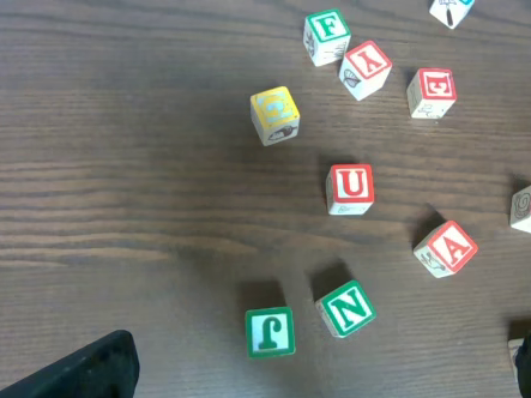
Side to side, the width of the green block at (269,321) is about 1.1 in.
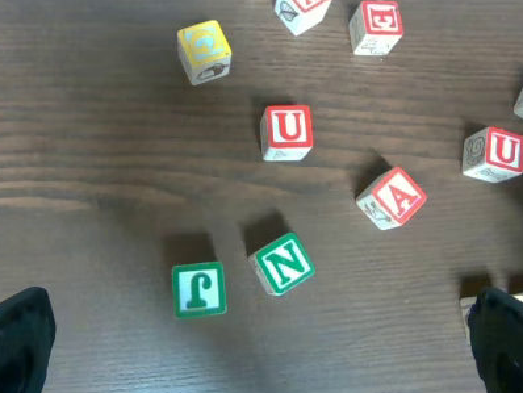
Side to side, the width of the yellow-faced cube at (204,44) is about 1.4 in.
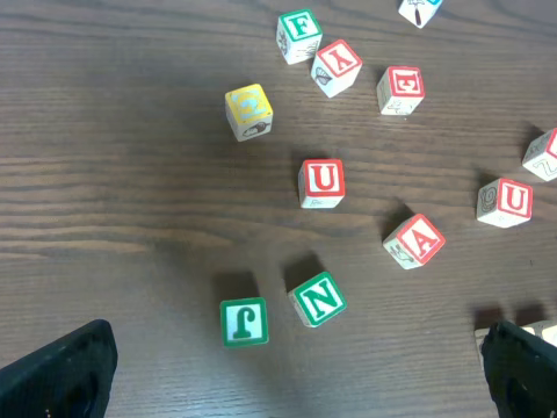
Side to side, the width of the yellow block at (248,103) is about 1.1 in.
